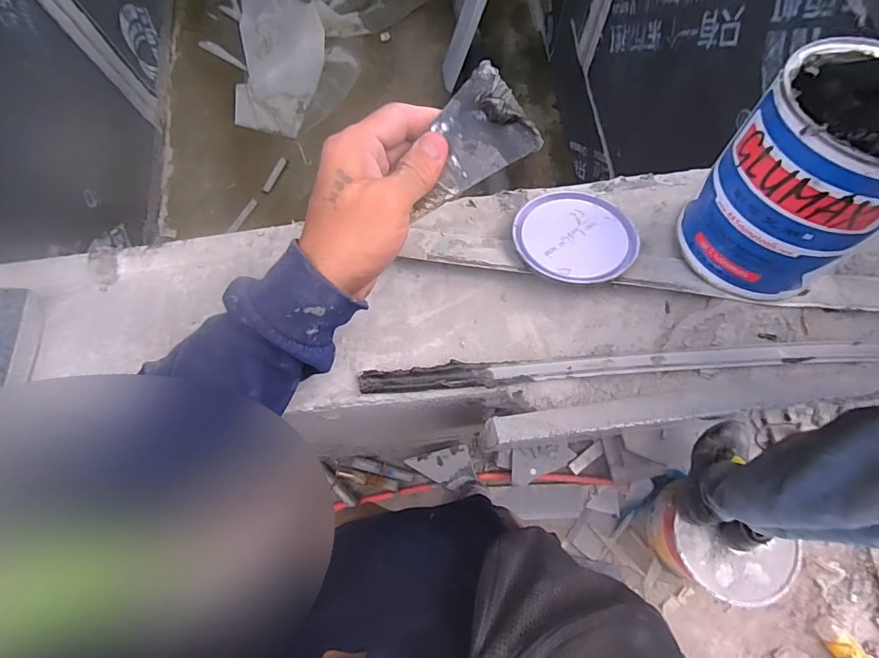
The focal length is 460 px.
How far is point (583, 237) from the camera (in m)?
0.342
